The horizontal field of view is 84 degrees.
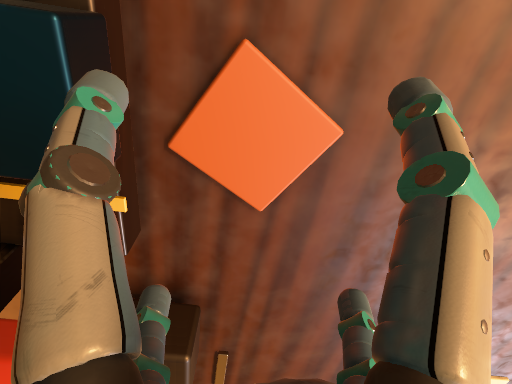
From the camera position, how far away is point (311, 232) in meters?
0.360

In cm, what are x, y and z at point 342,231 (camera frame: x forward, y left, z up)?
(35.8, -10.9, -5.0)

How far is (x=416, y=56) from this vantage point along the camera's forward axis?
25.4 centimetres

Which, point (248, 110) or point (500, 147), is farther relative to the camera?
point (500, 147)

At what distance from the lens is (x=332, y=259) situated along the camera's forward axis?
38.4cm

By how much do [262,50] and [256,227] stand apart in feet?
0.653

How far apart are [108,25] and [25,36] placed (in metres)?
0.076

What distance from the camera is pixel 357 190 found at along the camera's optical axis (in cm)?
32.7

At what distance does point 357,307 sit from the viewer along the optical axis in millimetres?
137

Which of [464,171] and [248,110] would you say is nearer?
[464,171]

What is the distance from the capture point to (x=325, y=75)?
0.864 feet

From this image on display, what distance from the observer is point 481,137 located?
292 millimetres

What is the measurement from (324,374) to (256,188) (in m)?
0.430

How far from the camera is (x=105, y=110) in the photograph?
0.260ft

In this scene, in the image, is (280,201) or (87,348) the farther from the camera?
(280,201)

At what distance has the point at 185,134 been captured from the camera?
0.940 ft

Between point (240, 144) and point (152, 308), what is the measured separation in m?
0.190

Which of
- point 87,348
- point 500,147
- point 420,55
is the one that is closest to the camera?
point 87,348

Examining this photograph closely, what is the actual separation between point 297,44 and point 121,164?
18.9 centimetres

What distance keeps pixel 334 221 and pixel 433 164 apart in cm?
29.8

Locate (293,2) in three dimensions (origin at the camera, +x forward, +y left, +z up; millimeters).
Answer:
(234, -31, 156)

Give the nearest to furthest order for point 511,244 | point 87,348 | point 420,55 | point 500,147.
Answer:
point 87,348 → point 420,55 → point 500,147 → point 511,244

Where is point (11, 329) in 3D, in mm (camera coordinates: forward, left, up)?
(198, 169, -95)
